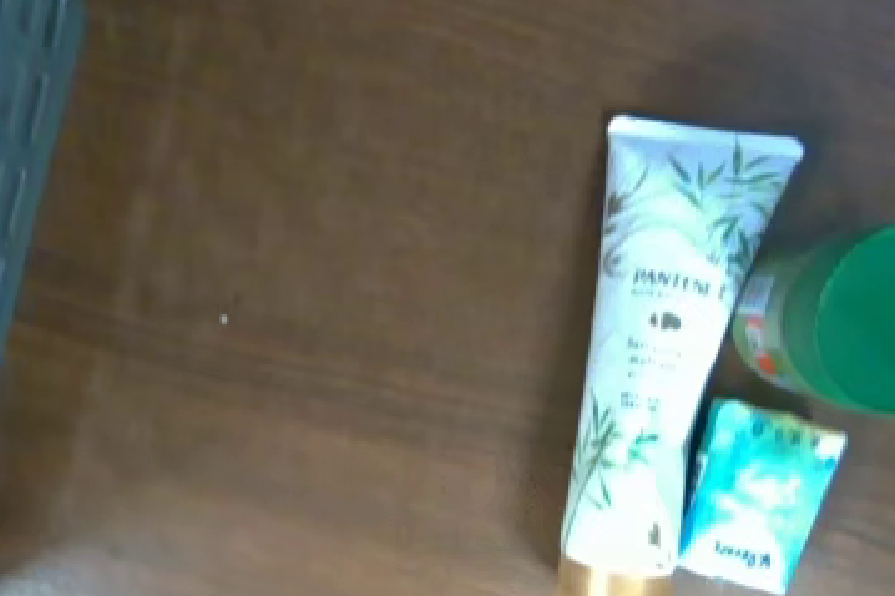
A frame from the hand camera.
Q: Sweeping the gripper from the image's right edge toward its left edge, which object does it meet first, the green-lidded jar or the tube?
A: the green-lidded jar
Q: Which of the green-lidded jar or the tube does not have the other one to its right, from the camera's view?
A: the green-lidded jar
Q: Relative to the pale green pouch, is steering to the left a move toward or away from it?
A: away from
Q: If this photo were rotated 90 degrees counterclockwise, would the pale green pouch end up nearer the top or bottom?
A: top
